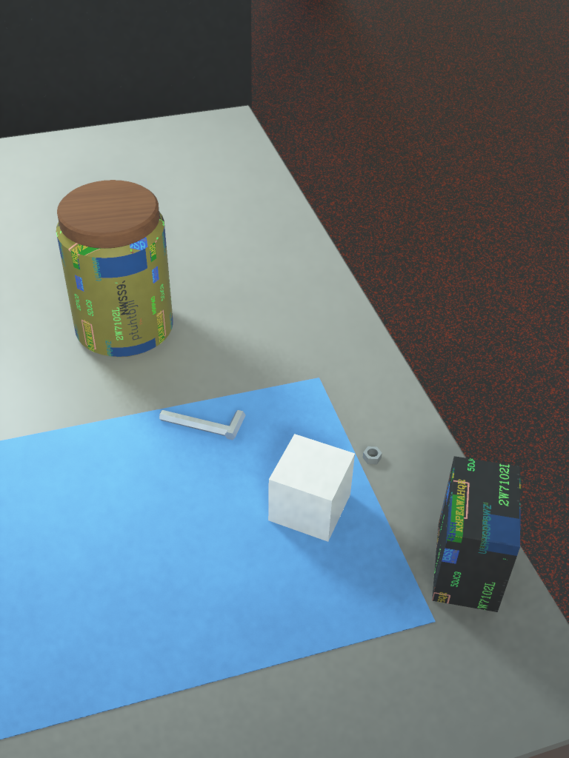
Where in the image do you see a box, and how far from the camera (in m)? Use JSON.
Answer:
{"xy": [477, 534], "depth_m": 0.558}

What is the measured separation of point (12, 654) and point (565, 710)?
354 mm

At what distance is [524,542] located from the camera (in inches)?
56.55

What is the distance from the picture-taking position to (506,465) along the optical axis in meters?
0.599

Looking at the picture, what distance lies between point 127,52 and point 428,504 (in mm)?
1666

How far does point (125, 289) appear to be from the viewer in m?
0.726

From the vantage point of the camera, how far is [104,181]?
745 mm

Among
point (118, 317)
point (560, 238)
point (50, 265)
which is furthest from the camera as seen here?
point (560, 238)

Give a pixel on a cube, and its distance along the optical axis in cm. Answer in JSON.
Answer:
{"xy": [310, 487], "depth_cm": 62.0}

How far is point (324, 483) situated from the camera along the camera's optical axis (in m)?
0.623

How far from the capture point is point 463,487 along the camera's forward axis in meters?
0.585

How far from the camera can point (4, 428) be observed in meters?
0.720

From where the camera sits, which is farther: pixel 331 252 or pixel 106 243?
pixel 331 252

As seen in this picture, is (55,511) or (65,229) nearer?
(55,511)

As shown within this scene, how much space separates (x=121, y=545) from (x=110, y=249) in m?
0.232

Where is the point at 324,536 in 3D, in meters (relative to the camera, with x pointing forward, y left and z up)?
(0.642, -0.029, -0.114)

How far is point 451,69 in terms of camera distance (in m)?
2.688

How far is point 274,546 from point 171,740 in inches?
6.10

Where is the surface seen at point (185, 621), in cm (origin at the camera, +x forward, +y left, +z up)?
(59.6, 6.6, -16.3)
